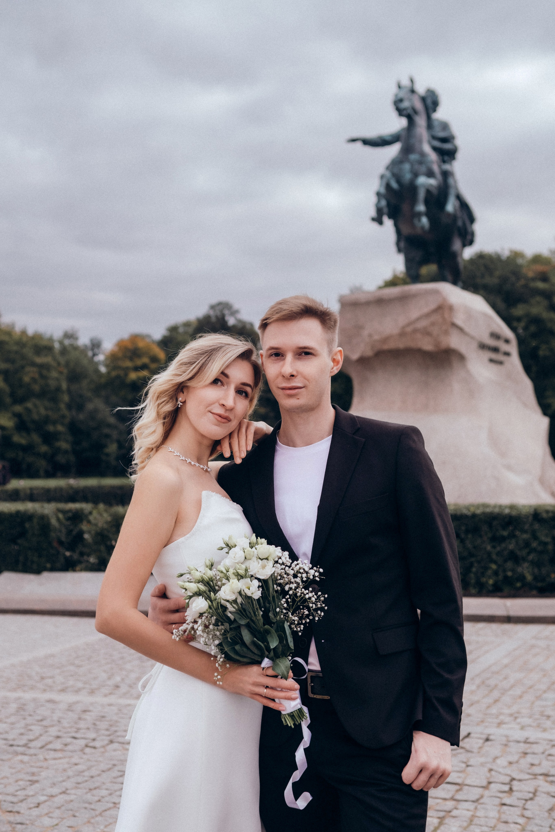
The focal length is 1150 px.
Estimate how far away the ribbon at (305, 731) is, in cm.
225.0
